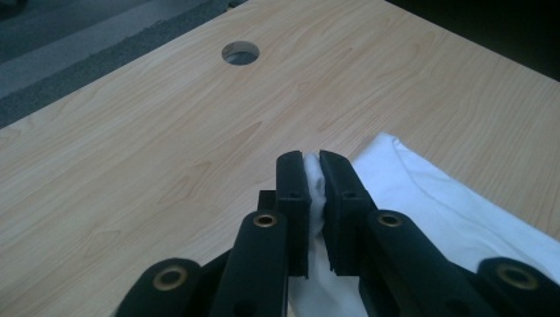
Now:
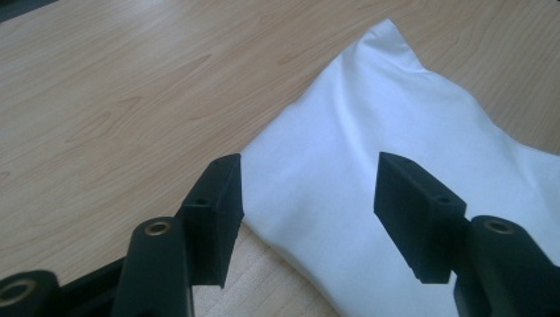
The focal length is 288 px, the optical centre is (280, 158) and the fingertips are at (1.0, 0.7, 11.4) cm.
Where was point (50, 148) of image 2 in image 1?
[147, 209]
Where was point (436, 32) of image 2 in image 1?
[440, 101]
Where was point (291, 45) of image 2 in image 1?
[326, 113]
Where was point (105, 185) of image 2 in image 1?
[197, 241]
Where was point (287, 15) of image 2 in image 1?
[319, 83]
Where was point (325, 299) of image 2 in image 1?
out of view
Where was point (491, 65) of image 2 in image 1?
[484, 133]
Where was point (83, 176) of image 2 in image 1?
[179, 233]
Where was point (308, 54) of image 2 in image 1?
[341, 122]
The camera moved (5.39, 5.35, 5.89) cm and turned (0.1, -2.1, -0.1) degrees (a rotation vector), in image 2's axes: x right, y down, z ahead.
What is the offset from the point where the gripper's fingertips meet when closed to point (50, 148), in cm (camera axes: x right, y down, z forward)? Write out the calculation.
Same point in image 1: (147, 209)
Lens distortion: small
With the camera's turn undone = (147, 209) rotated by (-0.1, 2.1, 0.1) degrees = (159, 208)
Parallax in x = 159 − 50 = 109 px
Pixels from centre = 159 − 280 = -121 px
Depth = (focal length × move right − pixels from centre × move ahead) ÷ parallax = (288 × 5.39 − (-121) × 5.89) ÷ 109 = (1552.32 − (-712.69)) ÷ 109 = 2265.01 ÷ 109 = 20.8 cm
Right of the camera ≈ -16.8 cm
Down from the camera ≈ -0.7 cm
Offset = (right, down, depth) − fingertips = (-16.8, -0.7, 20.8) − (1.0, 0.7, 11.4) = (-17.8, -1.4, 9.4) cm
Between the fingers? no
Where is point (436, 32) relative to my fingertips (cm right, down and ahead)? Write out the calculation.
Same point in image 1: (440, 101)
Lens distortion: small
With the camera's turn undone = (440, 101) rotated by (-0.1, 2.1, 0.1) degrees = (454, 101)
Parallax in y = 101 − 32 = 69 px
Pixels from centre = 101 − 158 = -57 px
Depth = (focal length × move down − pixels from centre × move ahead) ÷ parallax = (288 × 5.35 − (-57) × 5.89) ÷ 69 = (1540.8 − (-335.73)) ÷ 69 = 1876.53 ÷ 69 = 27.2 cm
Right of the camera ≈ 14.9 cm
Down from the camera ≈ -12.1 cm
Offset = (right, down, depth) − fingertips = (14.9, -12.1, 27.2) − (1.0, 0.7, 11.4) = (13.9, -12.8, 15.8) cm
Between the fingers? no
